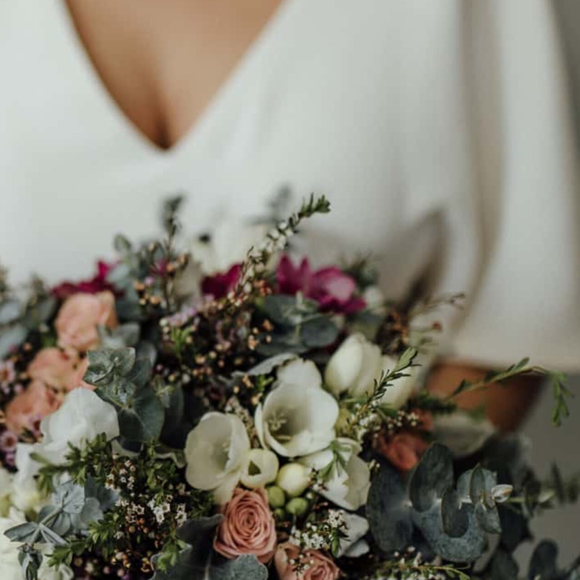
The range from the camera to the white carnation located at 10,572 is 38.1 inches.
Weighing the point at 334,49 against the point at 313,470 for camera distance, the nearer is the point at 313,470.
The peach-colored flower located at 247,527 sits 37.2 inches from the camera.
